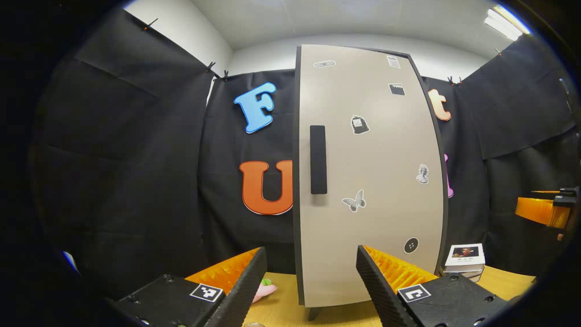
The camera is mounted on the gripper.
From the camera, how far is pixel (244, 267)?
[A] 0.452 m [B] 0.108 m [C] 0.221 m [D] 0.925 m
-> B
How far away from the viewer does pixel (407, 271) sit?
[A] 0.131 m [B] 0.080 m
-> B
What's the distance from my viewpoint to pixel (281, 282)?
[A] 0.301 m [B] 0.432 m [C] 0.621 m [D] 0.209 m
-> C
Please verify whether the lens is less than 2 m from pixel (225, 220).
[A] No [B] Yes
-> B
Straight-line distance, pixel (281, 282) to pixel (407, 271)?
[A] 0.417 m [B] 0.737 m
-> B
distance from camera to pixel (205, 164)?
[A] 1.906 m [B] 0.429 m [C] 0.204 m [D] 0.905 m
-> D
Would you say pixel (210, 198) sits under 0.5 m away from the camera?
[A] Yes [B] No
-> B
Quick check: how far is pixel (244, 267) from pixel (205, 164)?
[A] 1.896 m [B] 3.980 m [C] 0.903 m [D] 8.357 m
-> C
